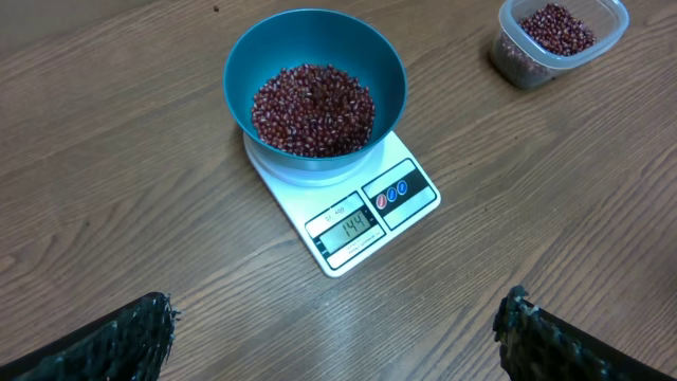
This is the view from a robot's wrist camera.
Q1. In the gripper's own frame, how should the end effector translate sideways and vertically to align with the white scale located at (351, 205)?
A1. It's 1.3 cm to the right and 9.7 cm down in the gripper's frame.

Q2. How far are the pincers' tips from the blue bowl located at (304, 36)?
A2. Estimated at 32.9 cm.

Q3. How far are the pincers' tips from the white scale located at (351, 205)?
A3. Estimated at 26.1 cm.

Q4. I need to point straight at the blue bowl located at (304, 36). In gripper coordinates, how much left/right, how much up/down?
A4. In gripper coordinates, pointing the fingers straight at the blue bowl located at (304, 36) calls for a shift of 3.7 cm to the left and 6.0 cm up.

